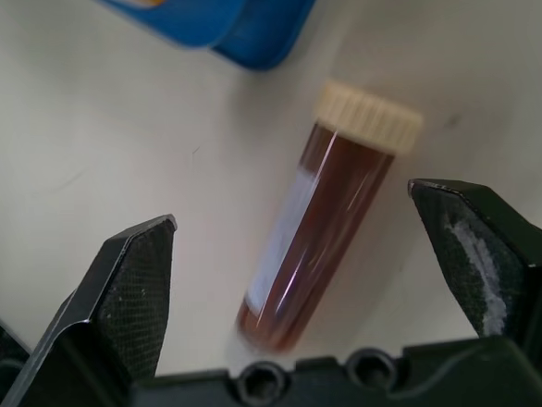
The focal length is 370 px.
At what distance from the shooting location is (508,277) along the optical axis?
6.6 cm

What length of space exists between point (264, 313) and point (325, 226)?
0.130ft

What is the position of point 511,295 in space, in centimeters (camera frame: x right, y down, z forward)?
(4.2, 1.6, 6.5)

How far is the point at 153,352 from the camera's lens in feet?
0.262

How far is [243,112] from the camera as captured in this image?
0.144 meters

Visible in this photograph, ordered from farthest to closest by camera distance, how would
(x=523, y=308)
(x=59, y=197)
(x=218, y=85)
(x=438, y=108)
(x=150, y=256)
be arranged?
(x=59, y=197) > (x=218, y=85) > (x=438, y=108) > (x=150, y=256) > (x=523, y=308)

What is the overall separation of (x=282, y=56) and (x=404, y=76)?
43 mm

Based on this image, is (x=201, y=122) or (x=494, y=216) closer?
(x=494, y=216)

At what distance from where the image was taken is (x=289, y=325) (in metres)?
0.129

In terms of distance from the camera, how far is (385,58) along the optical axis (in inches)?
4.68

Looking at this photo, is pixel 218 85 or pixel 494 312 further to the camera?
pixel 218 85

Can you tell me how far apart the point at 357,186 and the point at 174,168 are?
8.4 centimetres

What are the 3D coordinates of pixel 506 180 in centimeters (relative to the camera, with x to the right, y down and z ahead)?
(7.1, -0.7, 11.1)

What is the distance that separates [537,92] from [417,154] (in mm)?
36

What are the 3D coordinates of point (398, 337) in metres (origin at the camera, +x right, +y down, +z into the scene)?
(0.043, 0.046, 0.126)

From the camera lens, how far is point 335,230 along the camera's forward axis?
0.389 ft

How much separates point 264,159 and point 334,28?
2.08 inches

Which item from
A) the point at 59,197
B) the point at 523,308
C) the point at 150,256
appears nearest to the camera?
the point at 523,308

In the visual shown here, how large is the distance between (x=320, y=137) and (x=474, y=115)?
0.047 m

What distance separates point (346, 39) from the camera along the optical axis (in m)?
0.123

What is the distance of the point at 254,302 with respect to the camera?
0.134 meters

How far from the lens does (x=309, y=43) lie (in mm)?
127

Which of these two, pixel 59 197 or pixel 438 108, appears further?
pixel 59 197
